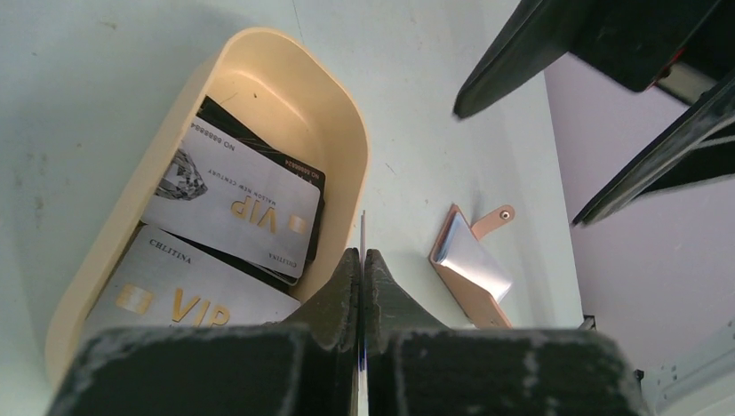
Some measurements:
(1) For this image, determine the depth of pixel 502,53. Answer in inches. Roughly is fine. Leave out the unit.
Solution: 5
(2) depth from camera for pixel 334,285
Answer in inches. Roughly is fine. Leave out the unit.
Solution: 4
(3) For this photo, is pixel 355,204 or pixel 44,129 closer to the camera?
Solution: pixel 44,129
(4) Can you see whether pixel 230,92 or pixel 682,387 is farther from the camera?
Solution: pixel 682,387
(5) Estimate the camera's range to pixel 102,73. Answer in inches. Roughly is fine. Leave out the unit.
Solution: 7
